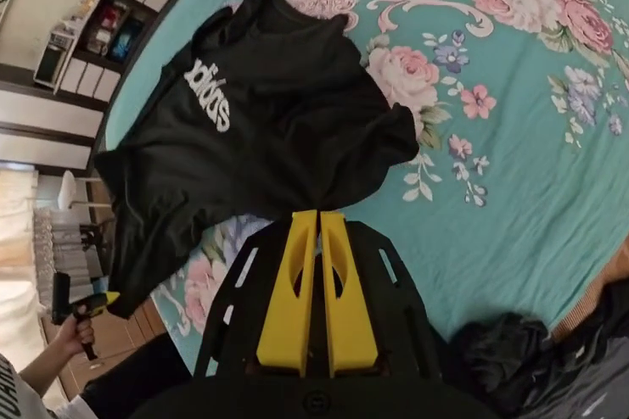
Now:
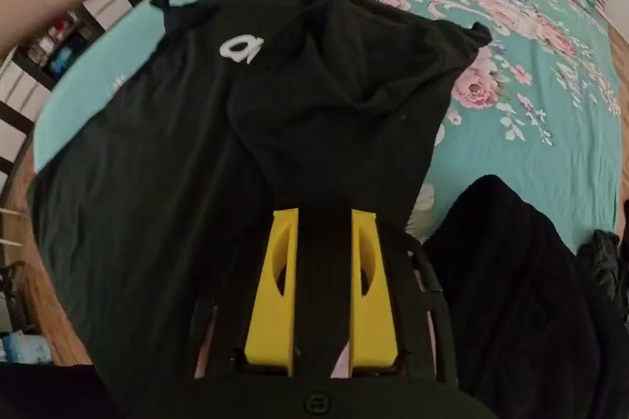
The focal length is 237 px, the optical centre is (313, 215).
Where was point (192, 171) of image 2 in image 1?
[190, 210]
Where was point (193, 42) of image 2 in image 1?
[189, 95]
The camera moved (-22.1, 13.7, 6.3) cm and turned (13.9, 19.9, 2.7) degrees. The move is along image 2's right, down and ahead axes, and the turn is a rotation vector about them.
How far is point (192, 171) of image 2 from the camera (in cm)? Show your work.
Match in image 1: (190, 210)
Lens distortion: too large to triangulate
Depth by eye ≈ 23.3 cm
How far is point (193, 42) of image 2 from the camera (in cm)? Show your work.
Match in image 1: (189, 95)
Lens distortion: too large to triangulate
Depth by eye ≈ 29.8 cm
